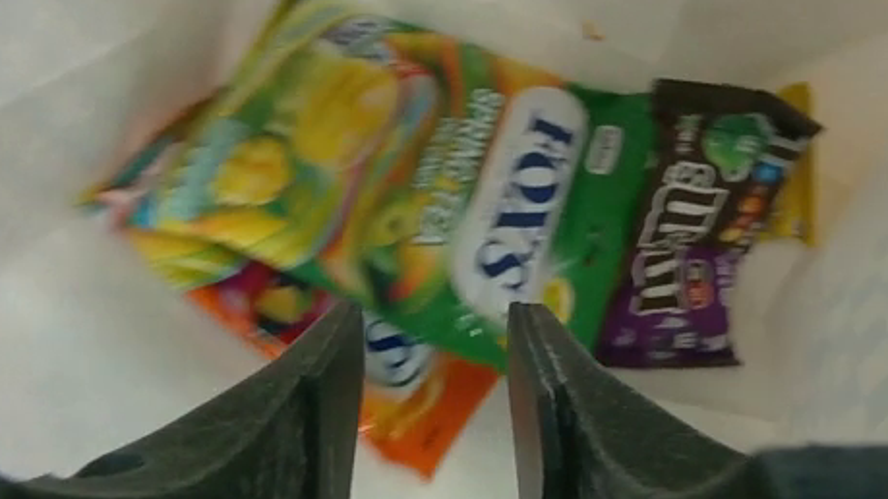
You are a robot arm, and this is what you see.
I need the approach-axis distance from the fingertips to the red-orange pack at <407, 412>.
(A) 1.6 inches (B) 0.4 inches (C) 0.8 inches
A
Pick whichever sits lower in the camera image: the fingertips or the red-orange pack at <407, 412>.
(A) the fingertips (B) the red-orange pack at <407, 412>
B
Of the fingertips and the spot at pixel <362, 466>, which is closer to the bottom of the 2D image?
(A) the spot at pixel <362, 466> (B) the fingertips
A
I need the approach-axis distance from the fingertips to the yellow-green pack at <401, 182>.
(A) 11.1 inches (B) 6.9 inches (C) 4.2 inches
C
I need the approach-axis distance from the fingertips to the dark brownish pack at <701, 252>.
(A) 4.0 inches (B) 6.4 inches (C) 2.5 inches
A
